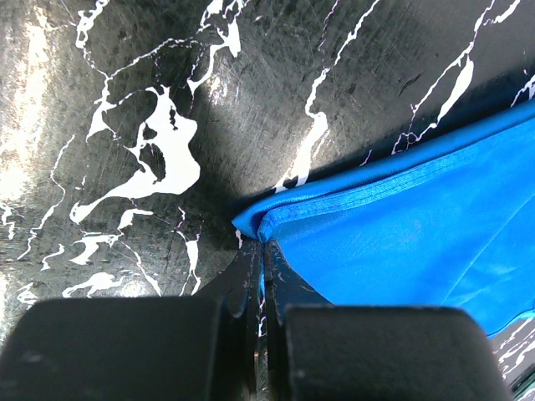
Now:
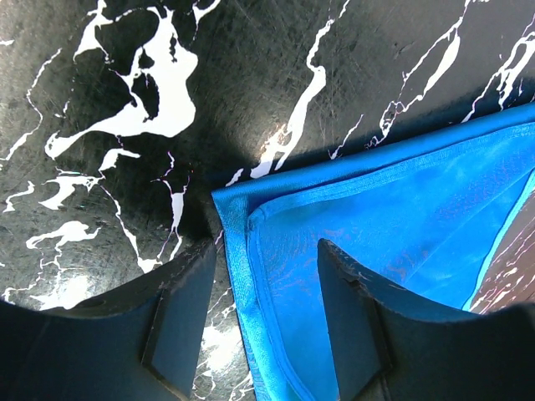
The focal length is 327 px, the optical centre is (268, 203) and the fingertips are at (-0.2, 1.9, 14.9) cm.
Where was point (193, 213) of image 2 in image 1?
[209, 256]
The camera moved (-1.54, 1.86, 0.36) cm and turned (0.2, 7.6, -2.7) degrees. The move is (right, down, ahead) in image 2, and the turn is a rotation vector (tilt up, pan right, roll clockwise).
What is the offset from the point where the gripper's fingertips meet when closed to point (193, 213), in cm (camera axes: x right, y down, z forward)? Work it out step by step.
In image 1: (209, 256)
Lens distortion: small
Corrected for the turn = (209, 256) rotated by (-0.2, -7.6, 2.7) degrees = (160, 255)
Parallax in y = 255 - 213 = 42 px
Pixels from centre = 255 - 203 = 52 px
Depth = (focal length * move down - pixels from centre * move ahead) / parallax = (327 * 1.86 - 52 * 0.36) / 42 = (608.22 - 18.72) / 42 = 589.5 / 42 = 14.0 cm
Right of the camera = (x - centre x) * depth / focal length = (193 - 268) * 14.0 / 327 = -3.2 cm
Down from the camera = (y - centre y) * depth / focal length = (213 - 203) * 14.0 / 327 = 0.4 cm
Offset = (right, down, depth) - fingertips = (-3.2, 0.4, 14.0) - (-0.2, 1.9, 14.9) = (-3.0, -1.5, -0.9) cm
Is that point where the fingertips would close? maybe
